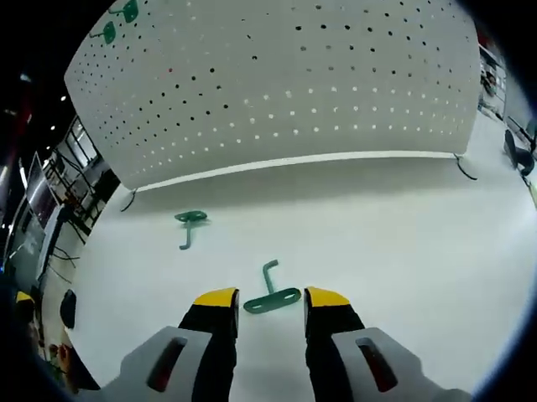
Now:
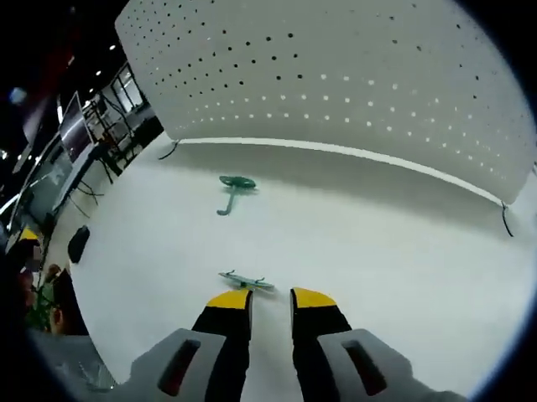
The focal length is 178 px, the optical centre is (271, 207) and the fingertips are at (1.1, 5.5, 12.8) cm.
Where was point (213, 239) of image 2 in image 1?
[182, 272]
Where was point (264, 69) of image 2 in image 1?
[211, 101]
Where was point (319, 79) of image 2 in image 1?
[263, 100]
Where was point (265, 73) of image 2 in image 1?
[212, 104]
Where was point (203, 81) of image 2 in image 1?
[155, 123]
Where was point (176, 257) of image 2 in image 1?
[155, 296]
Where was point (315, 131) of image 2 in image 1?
[267, 149]
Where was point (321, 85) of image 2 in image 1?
[265, 104]
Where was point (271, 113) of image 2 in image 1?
[223, 142]
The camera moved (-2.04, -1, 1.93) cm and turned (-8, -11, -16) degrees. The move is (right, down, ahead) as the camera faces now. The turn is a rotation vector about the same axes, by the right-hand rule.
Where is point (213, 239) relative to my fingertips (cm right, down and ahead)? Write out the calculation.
Same point in image 1: (182, 272)
Lens distortion: too large to triangulate
Estimated depth ≈ 17.3 cm
Right of the camera ≈ -5.9 cm
Down from the camera ≈ 3.4 cm
From the fingertips = (right, down, depth) - fingertips = (-5.9, 3.4, 17.3) - (1.1, 5.5, 12.8) = (-7.0, -2.1, 4.5) cm
Would the fingertips close on that exact spot? no
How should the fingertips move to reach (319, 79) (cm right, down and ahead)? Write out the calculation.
Same point in image 1: (263, 100)
Lens distortion: too large to triangulate
Estimated depth ≈ 14.8 cm
Right of the camera ≈ 5.1 cm
Down from the camera ≈ -13.6 cm
From the fingertips = (right, down, depth) - fingertips = (5.1, -13.6, 14.8) - (1.1, 5.5, 12.8) = (4.0, -19.1, 2.0) cm
Would the fingertips close on that exact spot? no
